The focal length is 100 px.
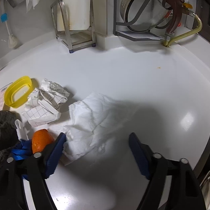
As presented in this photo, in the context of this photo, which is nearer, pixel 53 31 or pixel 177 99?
pixel 177 99

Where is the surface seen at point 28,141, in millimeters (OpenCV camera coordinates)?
(-95, 45, 97)

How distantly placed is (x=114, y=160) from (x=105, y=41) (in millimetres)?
265

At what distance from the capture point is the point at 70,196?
0.077 meters

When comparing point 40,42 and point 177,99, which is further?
point 40,42

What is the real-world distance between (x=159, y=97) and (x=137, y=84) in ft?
0.152

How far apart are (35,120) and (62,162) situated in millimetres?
59

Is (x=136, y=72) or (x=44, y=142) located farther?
(x=136, y=72)

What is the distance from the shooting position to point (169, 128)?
0.131 metres

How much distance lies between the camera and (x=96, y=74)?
190 mm

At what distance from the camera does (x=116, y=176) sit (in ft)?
0.313

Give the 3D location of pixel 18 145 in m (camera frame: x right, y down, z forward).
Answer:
(-0.106, 0.049, 0.085)

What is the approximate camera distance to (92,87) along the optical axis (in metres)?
0.171

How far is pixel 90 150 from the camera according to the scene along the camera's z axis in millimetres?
107

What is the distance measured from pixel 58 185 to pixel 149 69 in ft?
0.878

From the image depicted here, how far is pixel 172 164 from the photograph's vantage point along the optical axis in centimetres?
6.2

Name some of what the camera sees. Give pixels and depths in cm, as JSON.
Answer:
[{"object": "table", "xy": [130, 76], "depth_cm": 19.0}, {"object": "crumpled white tissue", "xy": [95, 120], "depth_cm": 12.3}]

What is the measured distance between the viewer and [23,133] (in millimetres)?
103
